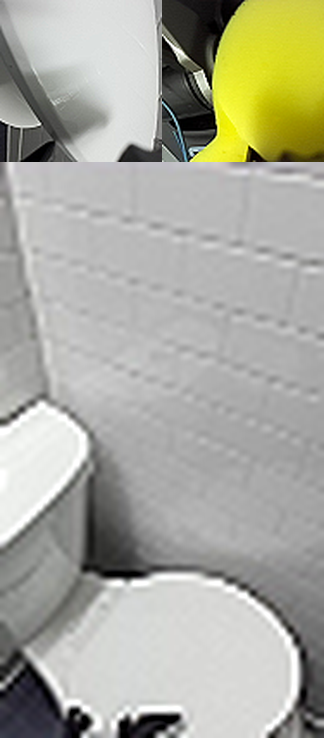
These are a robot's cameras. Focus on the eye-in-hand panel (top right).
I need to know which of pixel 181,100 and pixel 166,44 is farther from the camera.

Of pixel 181,100 and pixel 166,44, the one sitting further away is pixel 181,100.

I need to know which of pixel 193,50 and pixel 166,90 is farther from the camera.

Of pixel 193,50 and pixel 166,90, the one sitting further away is pixel 166,90.

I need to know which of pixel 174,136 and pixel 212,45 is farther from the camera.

Of pixel 174,136 and pixel 212,45, the one sitting further away is pixel 174,136.

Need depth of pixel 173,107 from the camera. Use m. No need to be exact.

The distance from the camera to pixel 173,107 comes out to 0.21 m.

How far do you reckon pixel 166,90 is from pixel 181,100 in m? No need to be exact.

Measured point to point, pixel 166,90 and pixel 181,100 are 0.03 m apart.

